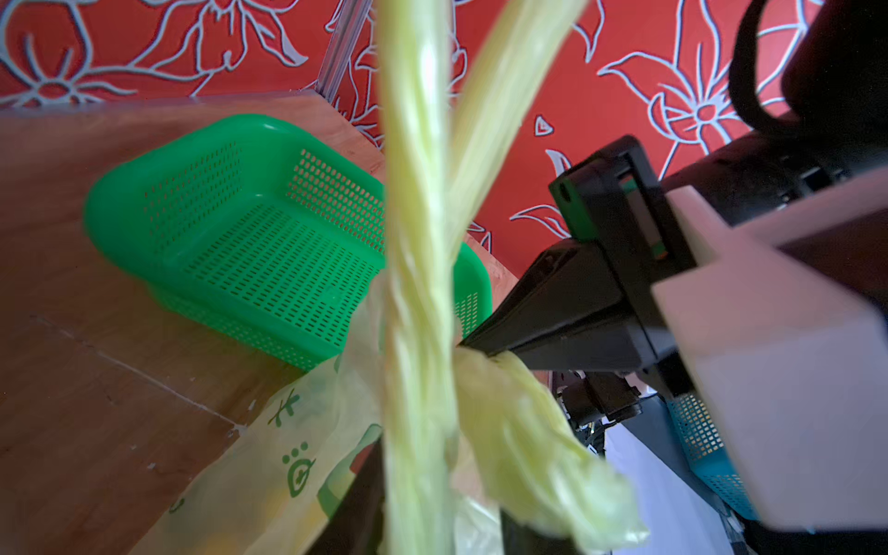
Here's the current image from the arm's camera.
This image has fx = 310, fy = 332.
Projected onto the approach axis, the distance from the fingertips to the green perforated basket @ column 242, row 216 comes to 12.3 inches.
Compared with the fingertips, the green perforated basket sits off to the side by 10.2 inches left.
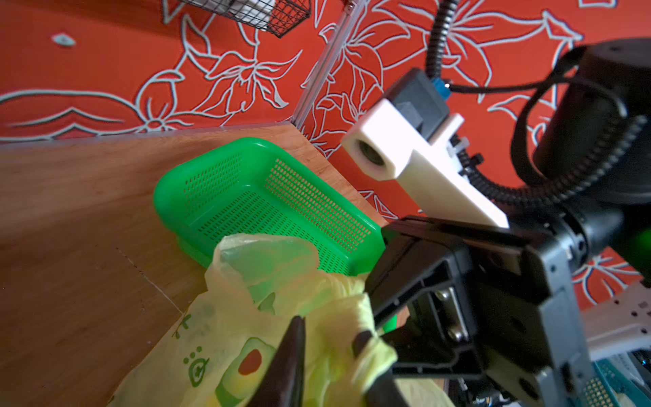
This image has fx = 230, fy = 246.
Projected onto the approach axis, the distance from the fingertips to the green perforated basket @ column 245, row 188 comes to 14.5 inches.
Compared with the fingertips, the green perforated basket @ column 245, row 188 sits off to the side by 6.9 inches left.
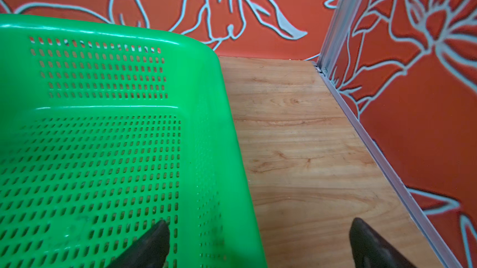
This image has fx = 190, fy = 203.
Projected onto the approach axis, the distance from the fingertips to the green perforated basket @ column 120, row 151 comes to 4.8 inches.
Compared with the fingertips, the green perforated basket sits off to the side by 6.7 inches left.
